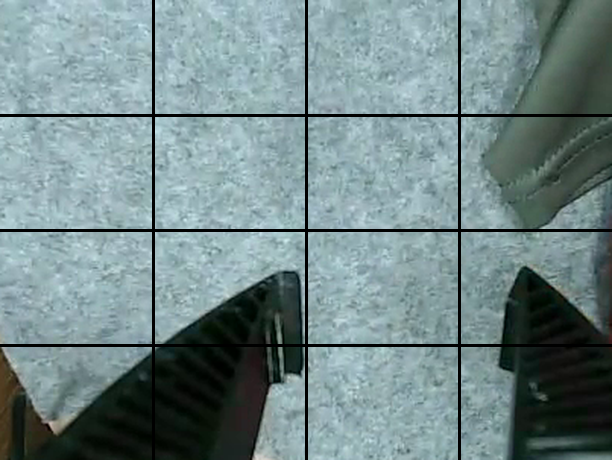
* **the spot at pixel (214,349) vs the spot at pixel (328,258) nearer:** the spot at pixel (214,349)
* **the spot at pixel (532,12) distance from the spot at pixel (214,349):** 5.7 inches
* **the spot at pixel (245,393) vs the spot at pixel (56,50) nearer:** the spot at pixel (245,393)
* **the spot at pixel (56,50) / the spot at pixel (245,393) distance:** 5.5 inches
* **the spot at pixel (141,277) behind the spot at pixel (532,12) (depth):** 1.3 inches
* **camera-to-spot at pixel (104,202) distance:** 8.7 inches
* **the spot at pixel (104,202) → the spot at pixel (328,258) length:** 2.9 inches
